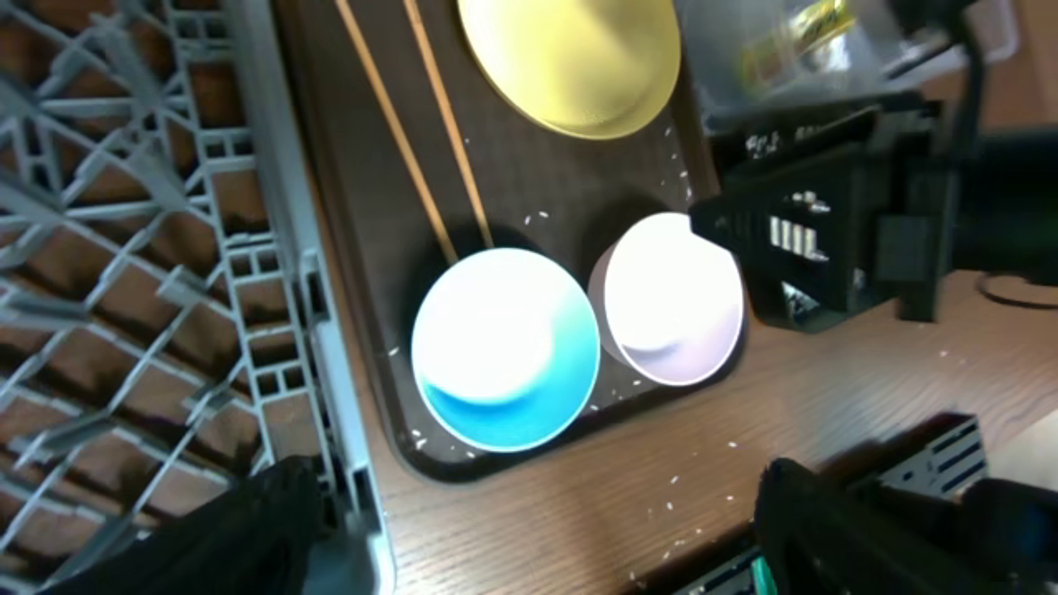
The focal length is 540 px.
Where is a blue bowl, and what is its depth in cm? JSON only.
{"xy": [503, 346], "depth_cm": 36.1}
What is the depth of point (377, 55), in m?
0.345
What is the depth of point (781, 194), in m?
0.217
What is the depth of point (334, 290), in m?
0.316
